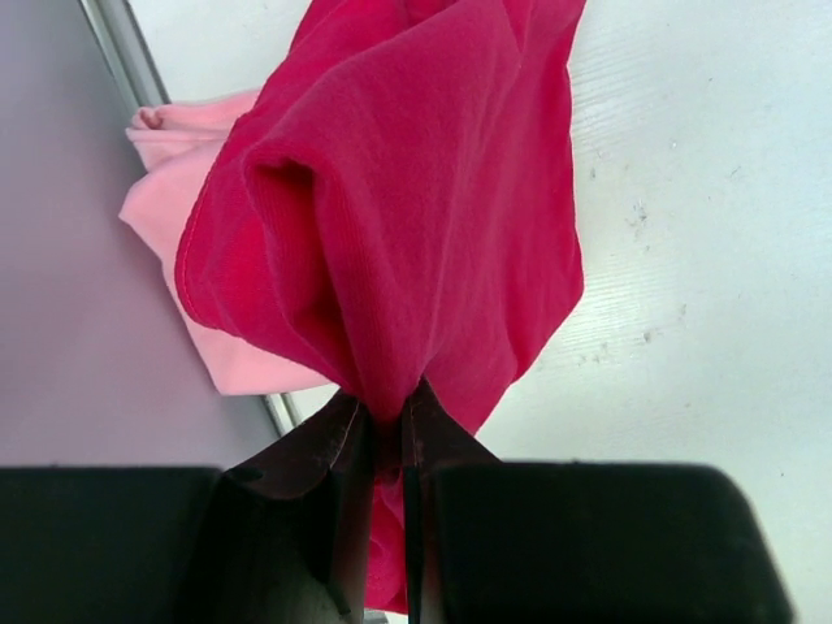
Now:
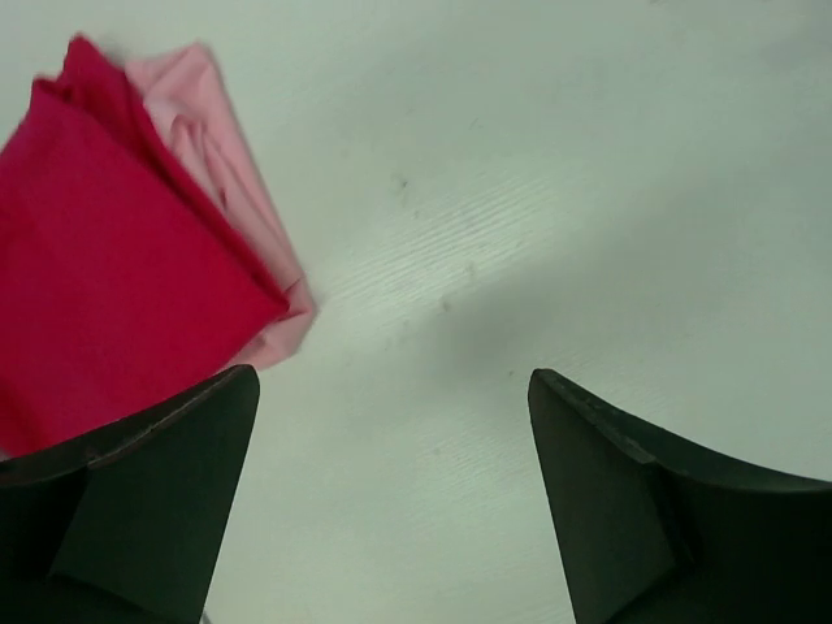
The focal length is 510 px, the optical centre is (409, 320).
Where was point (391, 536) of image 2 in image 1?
hidden
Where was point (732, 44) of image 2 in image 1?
out of view
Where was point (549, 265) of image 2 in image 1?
[753, 327]
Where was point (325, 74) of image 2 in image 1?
[589, 94]
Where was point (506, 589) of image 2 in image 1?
hidden
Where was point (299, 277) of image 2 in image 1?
hidden
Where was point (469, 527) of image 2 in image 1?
hidden
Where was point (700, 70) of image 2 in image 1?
out of view
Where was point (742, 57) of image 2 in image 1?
out of view
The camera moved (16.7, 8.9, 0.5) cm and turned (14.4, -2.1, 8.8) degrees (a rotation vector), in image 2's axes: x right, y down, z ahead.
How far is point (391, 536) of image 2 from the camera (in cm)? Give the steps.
Same point in image 1: hidden, so can't triangulate
Depth by eye ~ 36.2 cm
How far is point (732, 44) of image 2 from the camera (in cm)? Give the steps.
Same point in image 1: out of view, so can't triangulate
Depth by eye ~ 30.1 cm
